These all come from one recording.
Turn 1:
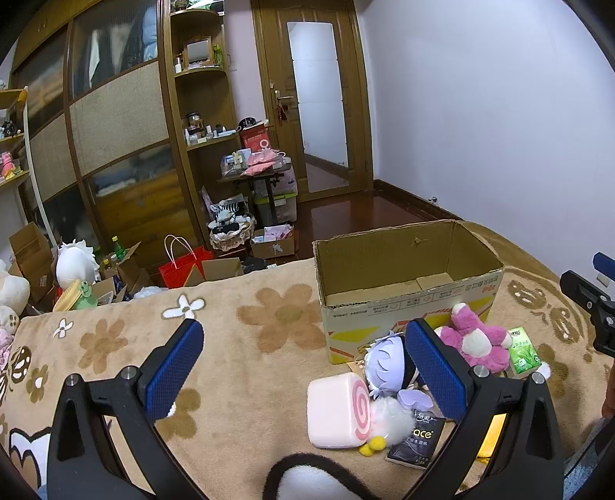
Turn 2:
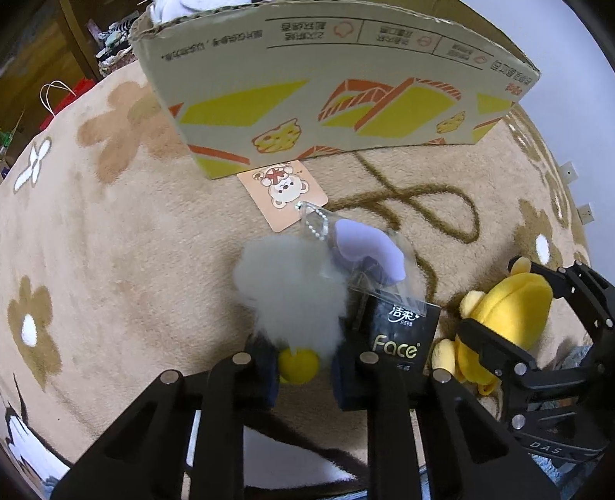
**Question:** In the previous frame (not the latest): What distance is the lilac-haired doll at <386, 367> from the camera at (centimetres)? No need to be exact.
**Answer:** ~22 cm

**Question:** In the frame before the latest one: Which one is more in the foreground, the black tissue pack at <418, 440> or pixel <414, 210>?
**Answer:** the black tissue pack at <418, 440>

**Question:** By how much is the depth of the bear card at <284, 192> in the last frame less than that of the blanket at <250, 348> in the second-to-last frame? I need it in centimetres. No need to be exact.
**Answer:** 18 cm

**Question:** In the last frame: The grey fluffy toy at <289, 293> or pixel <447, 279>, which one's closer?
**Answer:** the grey fluffy toy at <289, 293>

